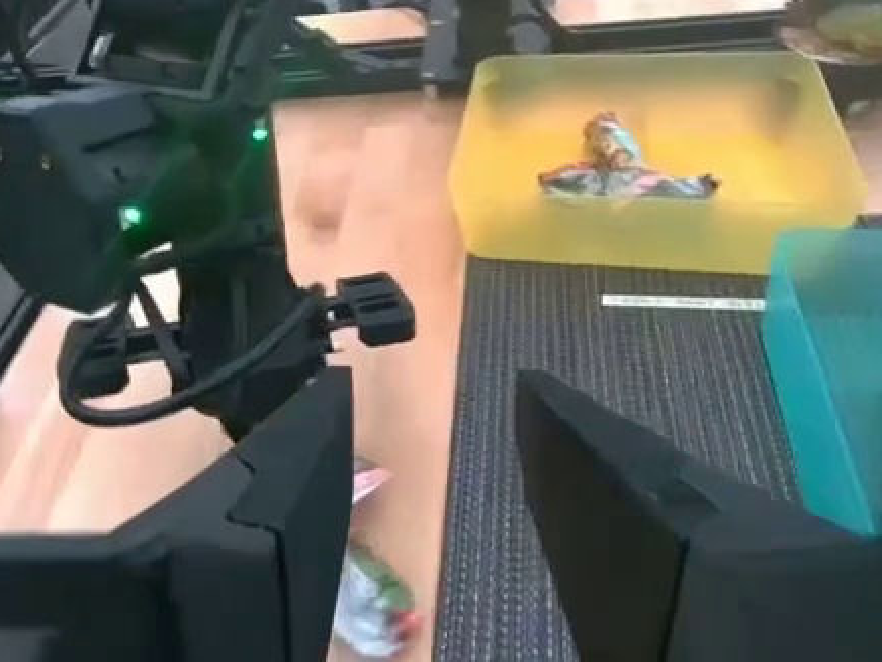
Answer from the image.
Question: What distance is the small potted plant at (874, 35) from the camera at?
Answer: In camera coordinates, the small potted plant at (874, 35) has a depth of 49.2 cm.

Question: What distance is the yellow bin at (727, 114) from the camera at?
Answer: In camera coordinates, the yellow bin at (727, 114) has a depth of 54.3 cm.

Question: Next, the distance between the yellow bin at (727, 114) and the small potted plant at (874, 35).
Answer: The distance of the yellow bin at (727, 114) from the small potted plant at (874, 35) is about 11.0 cm.

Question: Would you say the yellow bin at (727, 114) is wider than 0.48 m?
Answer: No.

